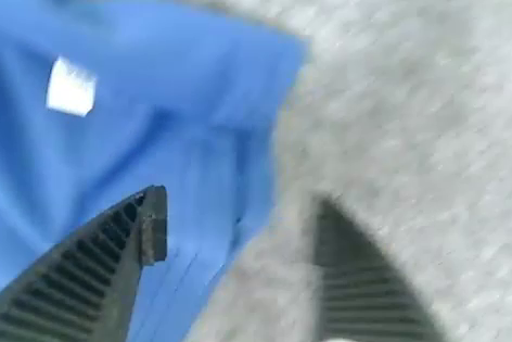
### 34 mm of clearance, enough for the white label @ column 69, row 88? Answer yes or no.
Yes

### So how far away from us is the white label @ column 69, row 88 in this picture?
Around 7.4 in

